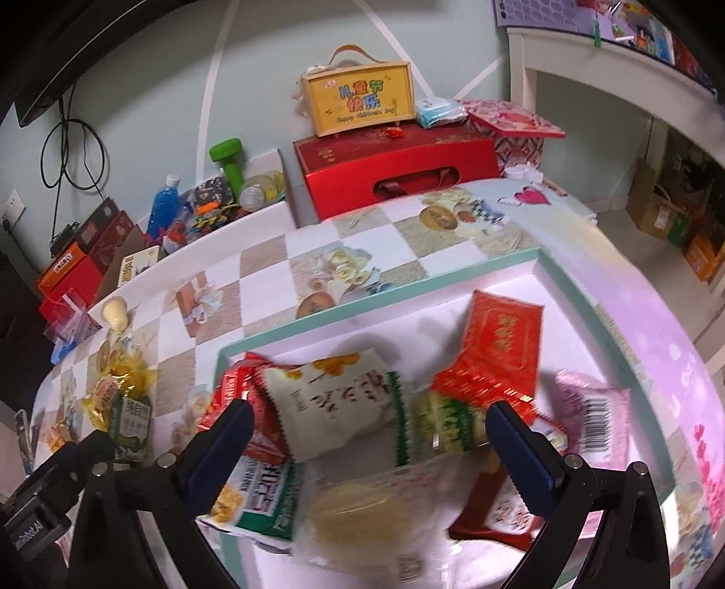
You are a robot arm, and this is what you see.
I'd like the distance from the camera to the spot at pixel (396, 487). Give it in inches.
4.6 in

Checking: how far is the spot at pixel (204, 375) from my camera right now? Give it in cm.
23.2 cm

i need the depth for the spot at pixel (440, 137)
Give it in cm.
39.5 cm

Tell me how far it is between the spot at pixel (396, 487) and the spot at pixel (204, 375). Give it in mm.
207 mm

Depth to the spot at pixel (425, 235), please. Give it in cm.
28.4 cm

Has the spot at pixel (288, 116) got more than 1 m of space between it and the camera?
no

